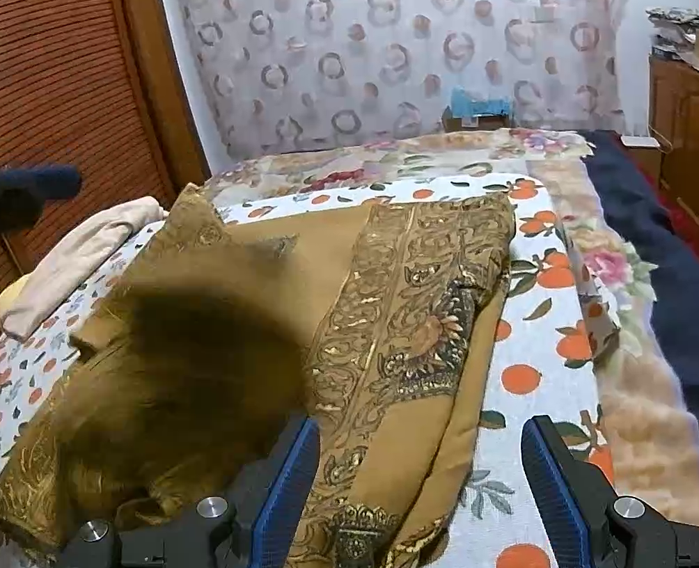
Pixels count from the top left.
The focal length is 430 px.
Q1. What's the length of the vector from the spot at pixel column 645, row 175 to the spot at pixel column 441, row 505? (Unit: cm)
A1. 118.2

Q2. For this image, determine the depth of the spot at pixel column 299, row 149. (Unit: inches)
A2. 90.2

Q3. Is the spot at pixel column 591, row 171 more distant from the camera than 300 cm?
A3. no

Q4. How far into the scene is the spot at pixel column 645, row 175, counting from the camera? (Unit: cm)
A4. 96.0

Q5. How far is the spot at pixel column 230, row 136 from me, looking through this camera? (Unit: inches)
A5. 91.6

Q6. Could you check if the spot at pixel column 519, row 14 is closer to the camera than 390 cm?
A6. yes

